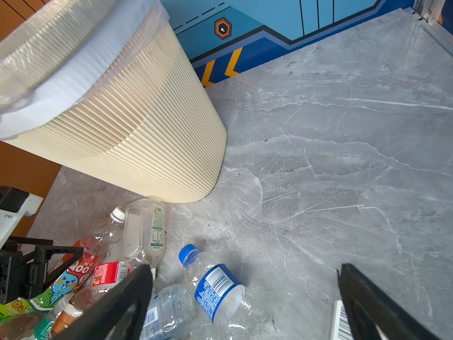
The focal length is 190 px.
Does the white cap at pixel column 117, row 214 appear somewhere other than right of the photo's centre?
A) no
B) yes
B

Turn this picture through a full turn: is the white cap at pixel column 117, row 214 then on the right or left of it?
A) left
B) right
A

